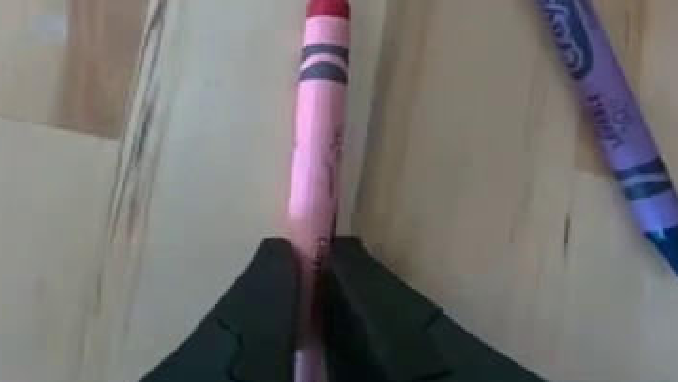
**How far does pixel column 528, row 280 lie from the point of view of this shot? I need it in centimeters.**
10.0 cm.

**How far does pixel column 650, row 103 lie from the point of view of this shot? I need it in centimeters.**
10.7 cm.

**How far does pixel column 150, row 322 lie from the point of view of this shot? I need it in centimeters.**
8.5 cm.

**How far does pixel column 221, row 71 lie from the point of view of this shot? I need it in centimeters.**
8.8 cm.

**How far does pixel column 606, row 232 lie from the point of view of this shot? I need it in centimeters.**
10.5 cm.

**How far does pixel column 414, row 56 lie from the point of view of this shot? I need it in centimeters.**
9.7 cm.

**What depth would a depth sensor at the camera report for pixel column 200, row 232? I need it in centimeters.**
8.7 cm.

